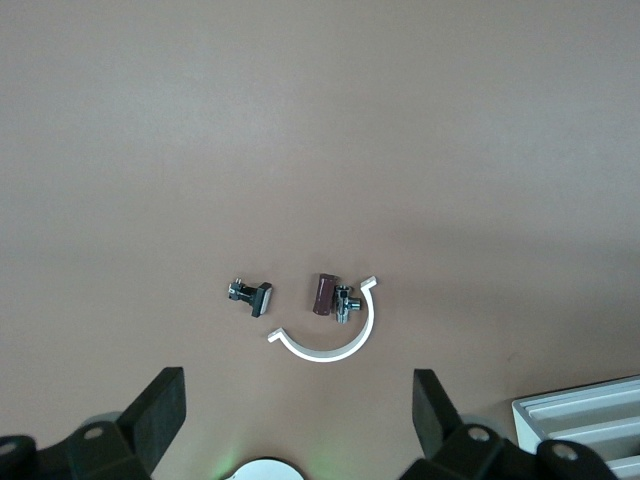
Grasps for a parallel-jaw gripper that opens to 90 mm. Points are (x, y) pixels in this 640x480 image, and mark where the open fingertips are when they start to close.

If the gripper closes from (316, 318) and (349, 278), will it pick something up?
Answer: Yes

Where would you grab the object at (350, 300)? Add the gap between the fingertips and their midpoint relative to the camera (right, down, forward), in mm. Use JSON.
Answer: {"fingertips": [[324, 318], [346, 279]], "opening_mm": 74, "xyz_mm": [19, 88, 627]}

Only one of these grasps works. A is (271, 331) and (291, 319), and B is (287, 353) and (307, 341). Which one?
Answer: B

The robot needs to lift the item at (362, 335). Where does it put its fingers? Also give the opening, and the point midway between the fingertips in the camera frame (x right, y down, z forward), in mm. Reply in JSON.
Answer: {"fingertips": [[344, 330], [368, 351]], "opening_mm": 55, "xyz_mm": [55, 161, 641]}

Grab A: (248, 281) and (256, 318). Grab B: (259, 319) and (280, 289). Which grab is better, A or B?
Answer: A

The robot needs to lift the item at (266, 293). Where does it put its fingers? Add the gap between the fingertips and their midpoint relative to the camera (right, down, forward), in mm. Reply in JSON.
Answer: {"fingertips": [[223, 295], [277, 300]], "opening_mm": 89, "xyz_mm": [-119, 87, 630]}

